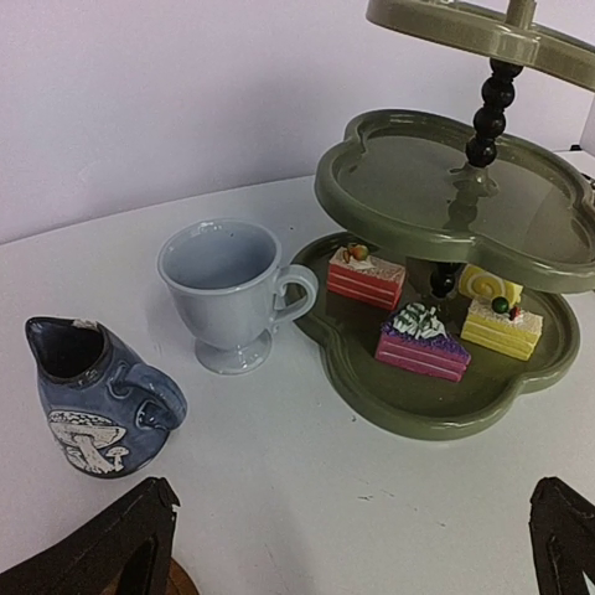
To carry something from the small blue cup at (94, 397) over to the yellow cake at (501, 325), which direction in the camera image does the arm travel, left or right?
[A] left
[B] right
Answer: [B] right
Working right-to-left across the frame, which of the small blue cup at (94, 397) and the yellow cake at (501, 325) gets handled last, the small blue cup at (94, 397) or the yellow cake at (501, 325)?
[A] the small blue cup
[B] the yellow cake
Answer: [A] the small blue cup
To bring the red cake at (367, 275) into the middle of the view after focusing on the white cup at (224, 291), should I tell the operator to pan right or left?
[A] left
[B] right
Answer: [B] right
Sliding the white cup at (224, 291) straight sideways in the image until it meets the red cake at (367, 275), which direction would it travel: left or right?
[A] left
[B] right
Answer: [B] right
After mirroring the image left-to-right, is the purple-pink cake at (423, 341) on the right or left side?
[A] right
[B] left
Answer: [B] left
